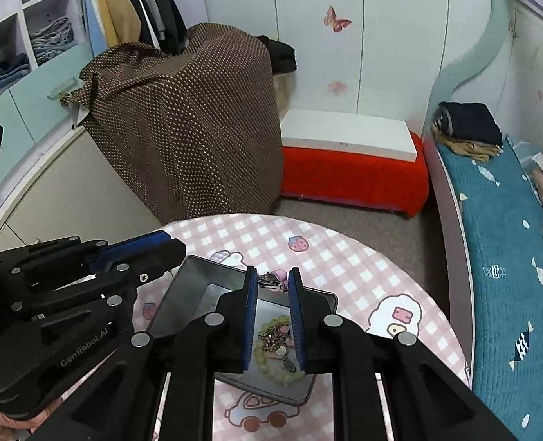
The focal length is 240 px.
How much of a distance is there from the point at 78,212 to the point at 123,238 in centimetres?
25.4

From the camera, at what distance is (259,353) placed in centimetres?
21.0

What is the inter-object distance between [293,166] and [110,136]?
0.76m

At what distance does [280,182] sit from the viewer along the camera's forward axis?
3.538ft

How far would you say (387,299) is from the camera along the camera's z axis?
231mm

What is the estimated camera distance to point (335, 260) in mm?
271

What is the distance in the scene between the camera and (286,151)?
1021mm

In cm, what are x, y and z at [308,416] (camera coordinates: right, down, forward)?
(3.4, 18.3, 16.8)

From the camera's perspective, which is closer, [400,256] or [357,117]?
[400,256]

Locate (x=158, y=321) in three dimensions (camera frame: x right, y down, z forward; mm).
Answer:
(-99, 90, 183)

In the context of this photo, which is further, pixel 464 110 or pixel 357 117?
pixel 357 117

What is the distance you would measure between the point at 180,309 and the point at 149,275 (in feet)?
0.34

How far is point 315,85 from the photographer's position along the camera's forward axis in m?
1.06

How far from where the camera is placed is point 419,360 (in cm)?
5.5

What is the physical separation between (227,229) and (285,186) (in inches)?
33.54

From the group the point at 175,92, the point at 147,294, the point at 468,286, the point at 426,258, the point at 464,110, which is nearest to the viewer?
the point at 147,294

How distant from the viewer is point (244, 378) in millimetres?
196
